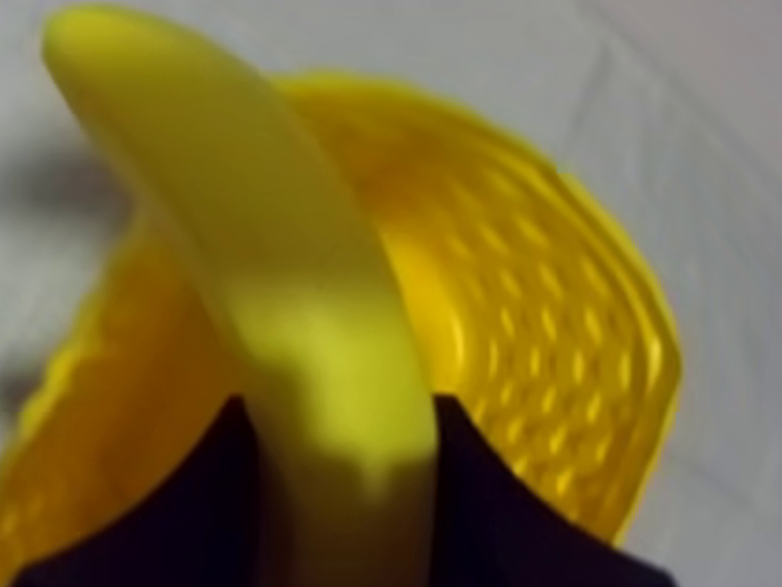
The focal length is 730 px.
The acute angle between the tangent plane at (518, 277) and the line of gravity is 8°.
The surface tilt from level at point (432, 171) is 87°.
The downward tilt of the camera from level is 66°.
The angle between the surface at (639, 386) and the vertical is 7°.
